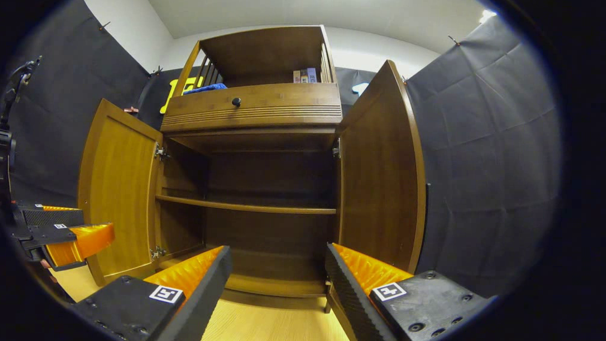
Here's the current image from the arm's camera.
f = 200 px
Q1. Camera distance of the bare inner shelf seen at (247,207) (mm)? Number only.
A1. 455

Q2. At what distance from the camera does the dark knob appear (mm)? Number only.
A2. 485

